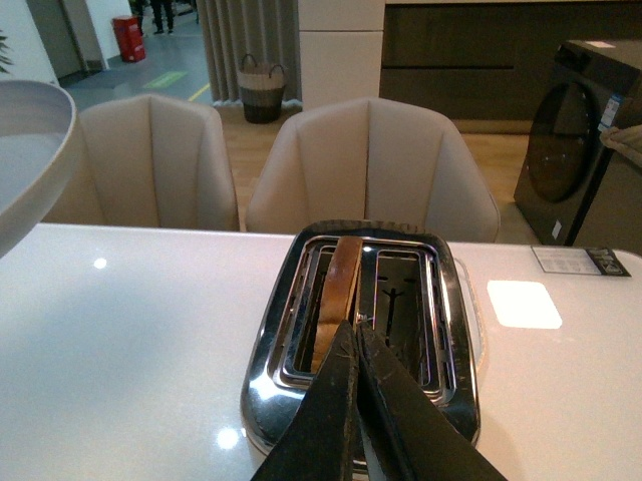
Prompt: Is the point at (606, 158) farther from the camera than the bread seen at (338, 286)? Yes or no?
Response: yes

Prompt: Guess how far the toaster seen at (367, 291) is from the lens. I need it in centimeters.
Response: about 32.4 cm

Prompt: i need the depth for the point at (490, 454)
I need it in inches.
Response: about 16.1 in

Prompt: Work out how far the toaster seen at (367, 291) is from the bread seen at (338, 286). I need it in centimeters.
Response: about 4.7 cm

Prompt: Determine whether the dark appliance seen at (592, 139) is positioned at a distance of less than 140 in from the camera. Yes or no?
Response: yes

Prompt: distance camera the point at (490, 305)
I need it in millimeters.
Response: about 583 mm

